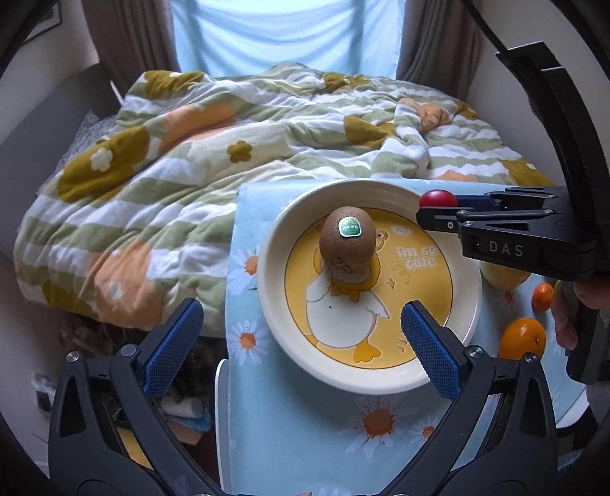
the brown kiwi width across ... 4.7cm
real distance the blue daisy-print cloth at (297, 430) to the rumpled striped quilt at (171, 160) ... 62.4cm
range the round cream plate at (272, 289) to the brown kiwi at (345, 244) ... 6.8cm
